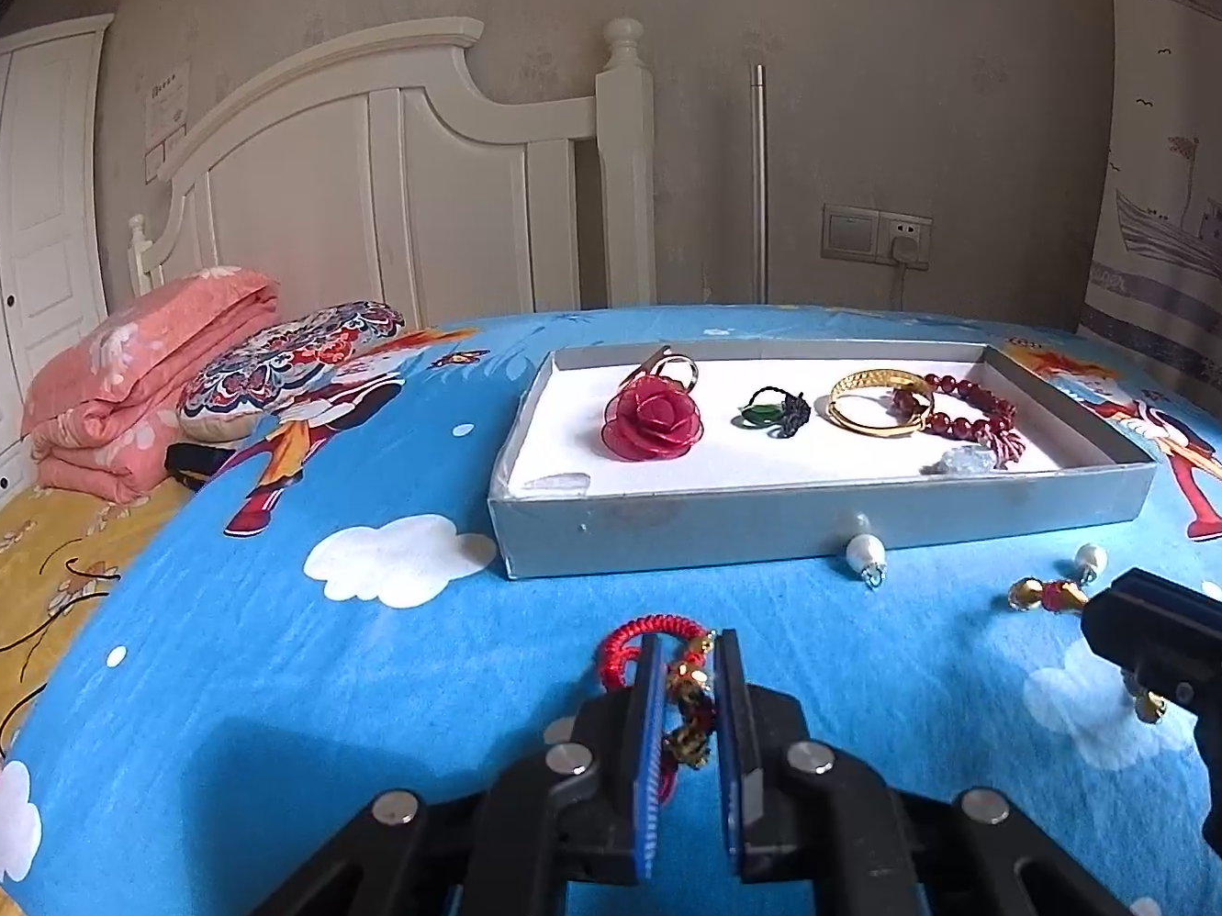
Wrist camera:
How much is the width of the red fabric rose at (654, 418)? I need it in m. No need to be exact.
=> Around 0.04 m.
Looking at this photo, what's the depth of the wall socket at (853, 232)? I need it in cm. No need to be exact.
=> Around 78 cm.
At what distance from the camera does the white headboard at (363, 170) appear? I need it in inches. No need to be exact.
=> Around 30 in.
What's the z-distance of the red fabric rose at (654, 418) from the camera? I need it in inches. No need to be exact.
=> Around 10 in.
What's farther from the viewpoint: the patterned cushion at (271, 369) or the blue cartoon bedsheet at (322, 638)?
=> The patterned cushion.
